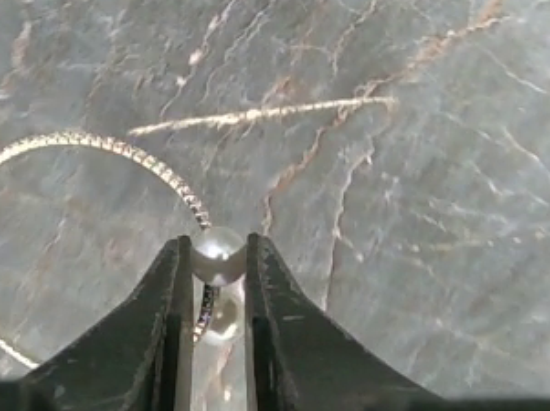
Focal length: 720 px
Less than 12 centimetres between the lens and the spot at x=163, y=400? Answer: Yes
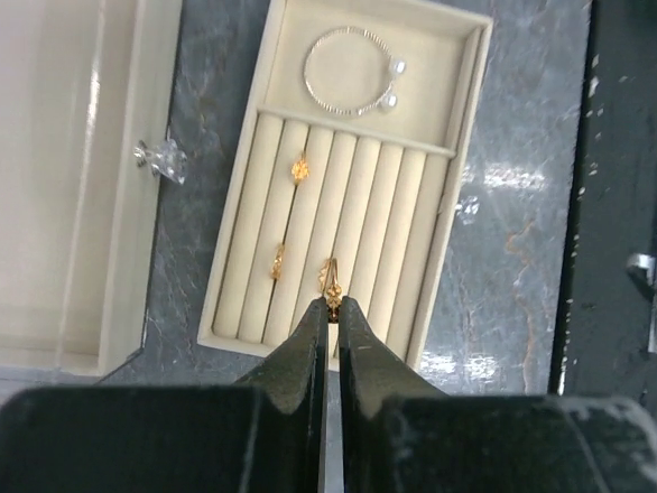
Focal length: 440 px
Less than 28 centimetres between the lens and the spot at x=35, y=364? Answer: Yes
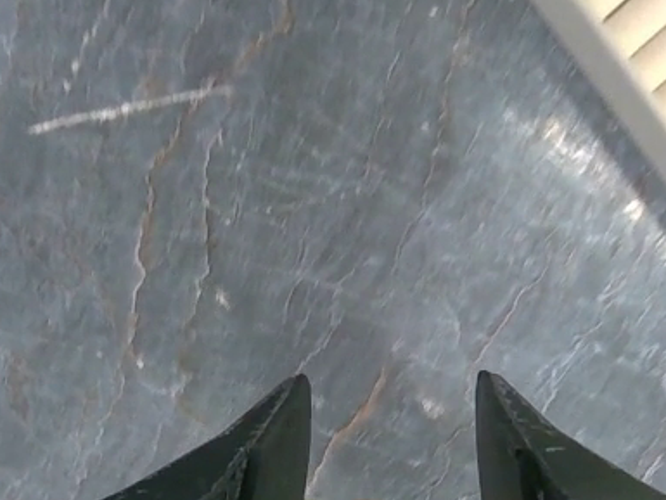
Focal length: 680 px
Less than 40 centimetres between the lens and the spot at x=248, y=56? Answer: Yes
